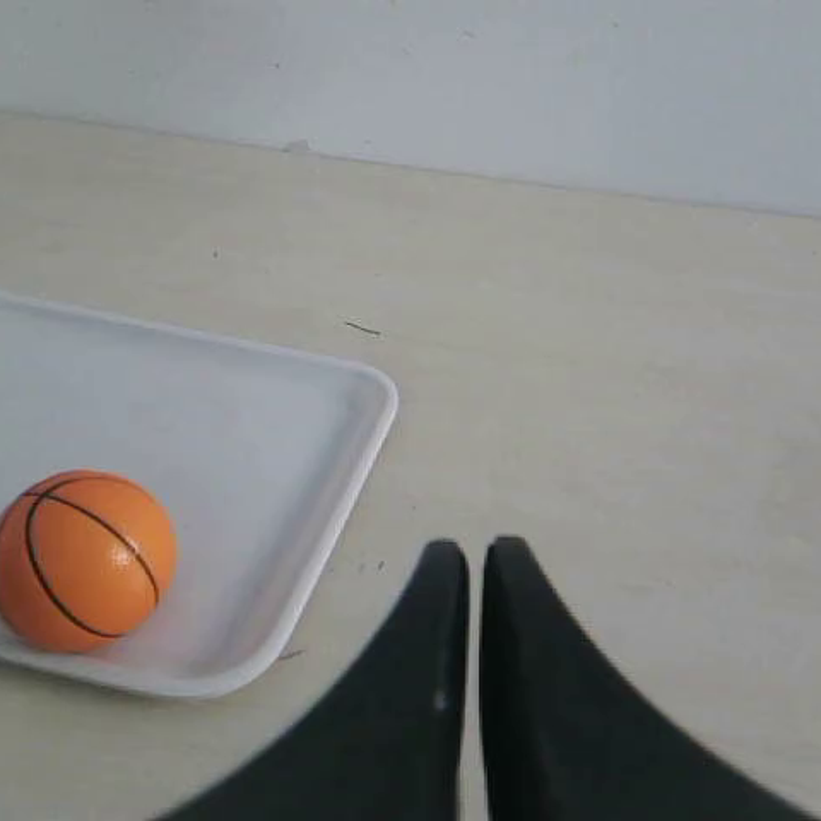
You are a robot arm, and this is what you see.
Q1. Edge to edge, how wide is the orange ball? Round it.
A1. ~0.06 meters

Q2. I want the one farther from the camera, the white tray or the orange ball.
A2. the white tray

